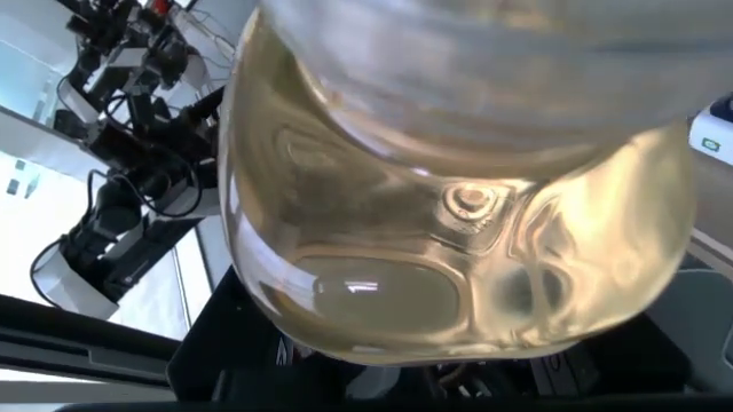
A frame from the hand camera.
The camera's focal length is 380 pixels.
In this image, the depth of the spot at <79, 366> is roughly 302 millimetres.
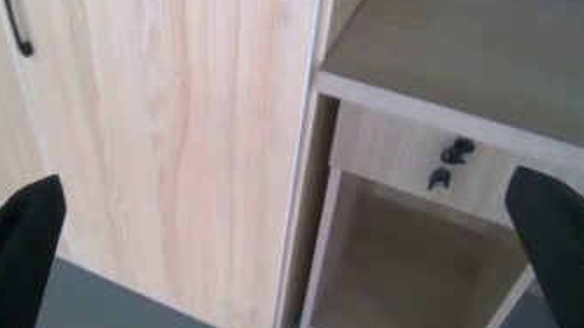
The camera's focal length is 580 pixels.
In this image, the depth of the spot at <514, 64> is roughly 656 millimetres.
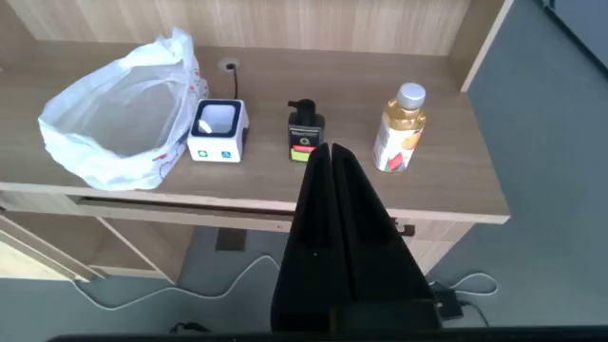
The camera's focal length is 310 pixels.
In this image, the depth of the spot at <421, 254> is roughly 727 millimetres.
